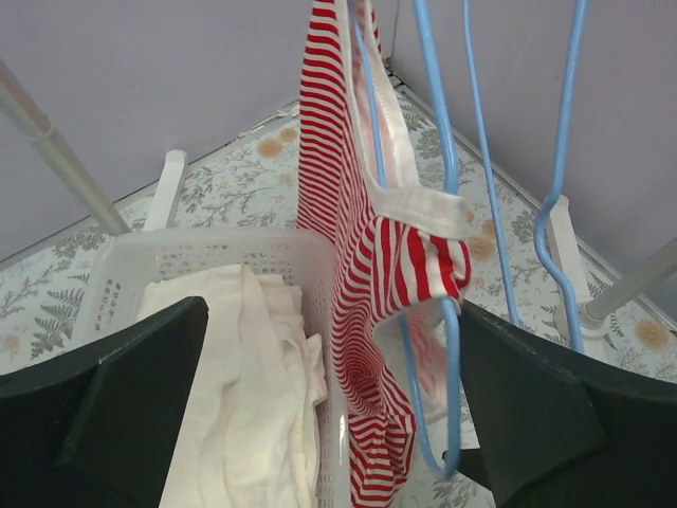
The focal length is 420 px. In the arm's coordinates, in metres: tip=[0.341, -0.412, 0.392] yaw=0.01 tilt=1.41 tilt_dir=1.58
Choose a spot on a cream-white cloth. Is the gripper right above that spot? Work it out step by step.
Cream-white cloth: pixel (248, 443)
Spot straight below the gripper: (315, 430)
Offset right in the image ≈ -0.066 m
Offset up in the image ≈ -0.011 m
Image right, in the arm's axes = (cos(yaw), sin(yaw)) = (cos(0.01), sin(0.01)) = (1.000, 0.010)
Image up, in the arm's axes = (-sin(yaw), cos(yaw)) = (-0.010, 1.000)
Move = offset right × image right + offset up × image up = -0.066 × (1.000, 0.010) + (-0.011) × (-0.010, 1.000) = (-0.066, -0.012) m
Target = tip + move = (0.341, -0.412) + (-0.066, -0.012) = (0.275, -0.424) m
Distance to move = √((-0.066)² + (-0.012)²) = 0.067 m
Lined up (within 0.02 m)? 0.067 ≥ 0.02, so no
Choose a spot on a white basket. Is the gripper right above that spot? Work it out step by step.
White basket: pixel (134, 259)
Spot straight below the gripper: (315, 430)
Offset right in the image ≈ -0.211 m
Offset up in the image ≈ 0.176 m
Image right, in the arm's axes = (cos(yaw), sin(yaw)) = (cos(0.01), sin(0.01)) = (1.000, 0.010)
Image up, in the arm's axes = (-sin(yaw), cos(yaw)) = (-0.010, 1.000)
Move = offset right × image right + offset up × image up = -0.211 × (1.000, 0.010) + 0.176 × (-0.010, 1.000) = (-0.213, 0.174) m
Target = tip + move = (0.341, -0.412) + (-0.213, 0.174) = (0.128, -0.238) m
Distance to move = √((-0.213)² + 0.174²) = 0.275 m
Lined up (within 0.02 m)? 0.275 ≥ 0.02, so no
